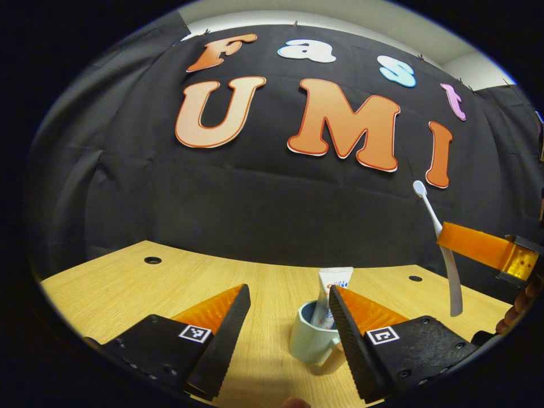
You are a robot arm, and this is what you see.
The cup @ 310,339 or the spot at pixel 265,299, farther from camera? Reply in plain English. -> Depth comparison of the cup @ 310,339 and the spot at pixel 265,299: the farther is the spot at pixel 265,299.
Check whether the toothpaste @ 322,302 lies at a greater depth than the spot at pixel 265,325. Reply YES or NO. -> NO
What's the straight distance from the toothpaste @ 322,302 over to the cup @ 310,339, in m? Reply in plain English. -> The straight-line distance between the toothpaste @ 322,302 and the cup @ 310,339 is 0.063 metres.
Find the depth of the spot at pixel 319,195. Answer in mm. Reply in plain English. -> The spot at pixel 319,195 sits 569 millimetres from the camera.
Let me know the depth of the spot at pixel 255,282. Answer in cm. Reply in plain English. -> From the lens, the spot at pixel 255,282 is about 44.9 centimetres away.
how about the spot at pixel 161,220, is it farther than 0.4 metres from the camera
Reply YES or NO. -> YES
